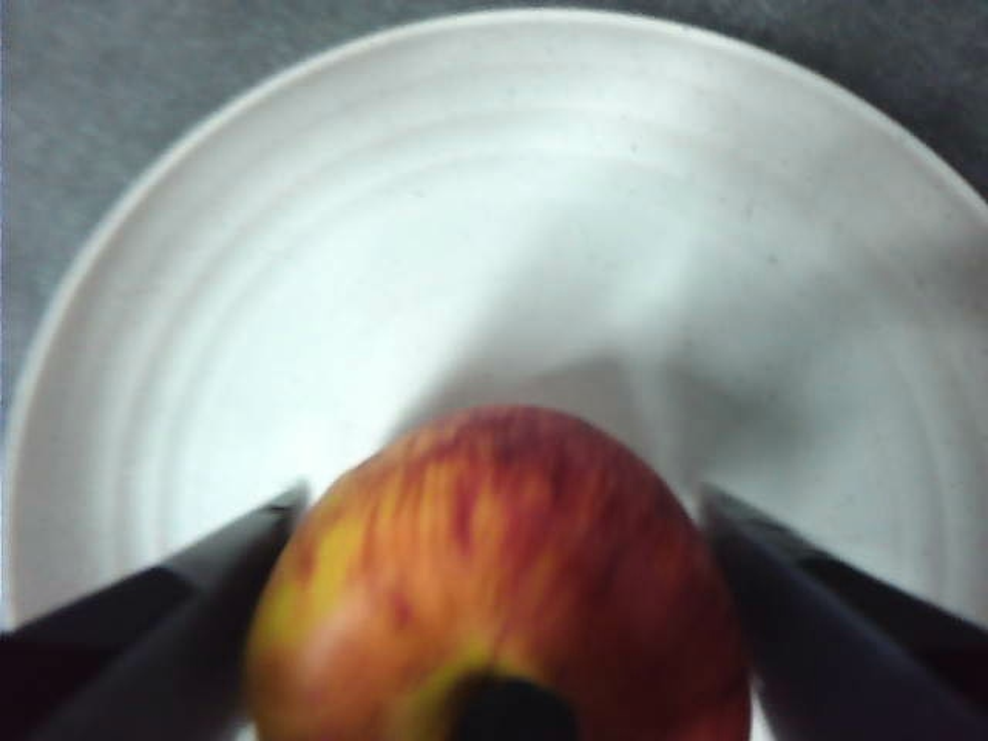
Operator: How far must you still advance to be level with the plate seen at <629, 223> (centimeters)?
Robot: Around 1.6 cm.
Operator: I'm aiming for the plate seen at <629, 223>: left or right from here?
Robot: Right.
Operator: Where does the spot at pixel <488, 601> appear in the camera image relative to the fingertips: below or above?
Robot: Below.
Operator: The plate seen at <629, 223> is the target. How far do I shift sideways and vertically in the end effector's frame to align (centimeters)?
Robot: 2.3 cm to the right, 5.1 cm up.
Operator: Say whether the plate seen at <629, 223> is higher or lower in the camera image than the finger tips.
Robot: Higher.
